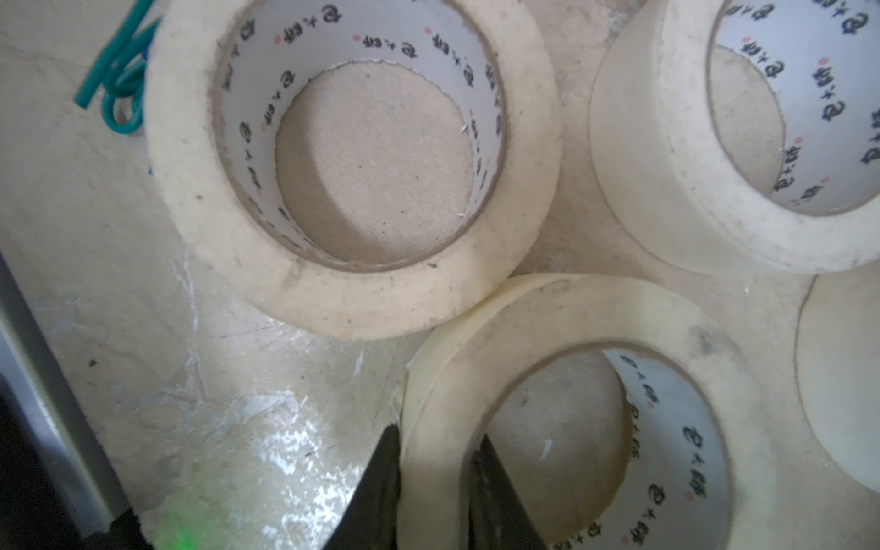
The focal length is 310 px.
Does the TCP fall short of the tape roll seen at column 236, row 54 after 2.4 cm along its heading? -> yes
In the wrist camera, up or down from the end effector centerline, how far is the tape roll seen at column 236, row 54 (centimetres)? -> 9.9 cm up
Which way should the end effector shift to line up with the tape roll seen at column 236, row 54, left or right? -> left
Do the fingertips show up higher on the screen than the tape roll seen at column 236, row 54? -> no
